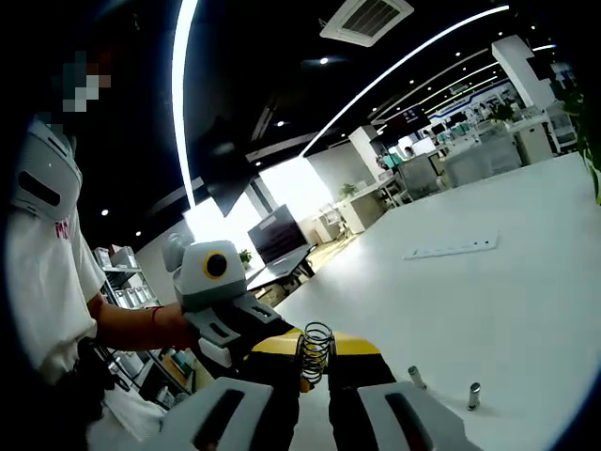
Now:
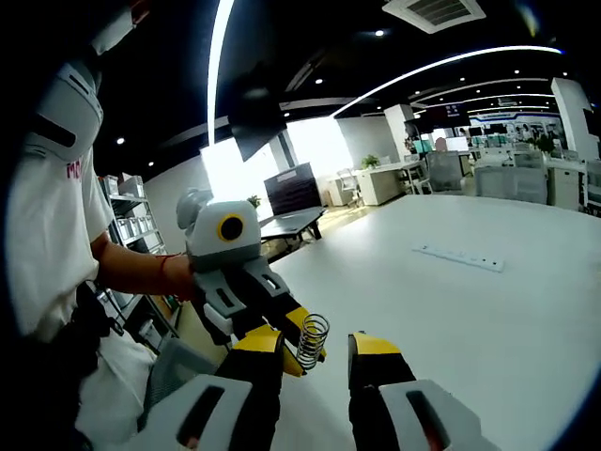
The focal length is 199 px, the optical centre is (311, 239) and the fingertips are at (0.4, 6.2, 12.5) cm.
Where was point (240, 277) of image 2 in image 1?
[231, 312]
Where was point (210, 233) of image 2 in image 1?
[197, 271]
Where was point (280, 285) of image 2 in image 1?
[270, 313]
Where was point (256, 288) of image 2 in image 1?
[248, 319]
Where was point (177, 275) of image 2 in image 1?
[169, 320]
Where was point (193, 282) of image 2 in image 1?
[186, 322]
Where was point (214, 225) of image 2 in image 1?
[200, 264]
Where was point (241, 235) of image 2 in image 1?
[226, 270]
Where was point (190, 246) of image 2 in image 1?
[179, 288]
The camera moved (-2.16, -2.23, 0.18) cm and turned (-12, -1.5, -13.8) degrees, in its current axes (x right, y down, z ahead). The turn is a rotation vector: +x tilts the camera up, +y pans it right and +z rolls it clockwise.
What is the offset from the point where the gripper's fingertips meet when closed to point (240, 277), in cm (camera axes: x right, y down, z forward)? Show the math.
Same point in image 1: (231, 312)
Lens distortion: too large to triangulate
Depth by eye ≈ 18.8 cm
Right of the camera ≈ -7.0 cm
Down from the camera ≈ 3.8 cm
Offset = (right, down, depth) − fingertips = (-7.0, 3.8, 18.8) − (0.4, 6.2, 12.5) = (-7.4, -2.4, 6.3) cm
If I closed now, would that point be between the fingertips? no
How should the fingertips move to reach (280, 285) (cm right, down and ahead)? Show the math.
Same point in image 1: (270, 313)
Lens distortion: too large to triangulate
Depth by eye ≈ 17.9 cm
Right of the camera = (x − centre x) × depth ÷ focal length = (280 − 311) × 17.9 ÷ 199 = -2.8 cm
Down from the camera = (y − centre y) × depth ÷ focal length = (285 − 239) × 17.9 ÷ 199 = 4.1 cm
Offset = (right, down, depth) − fingertips = (-2.8, 4.1, 17.9) − (0.4, 6.2, 12.5) = (-3.2, -2.1, 5.4) cm
If I closed now, would that point be between the fingertips? no
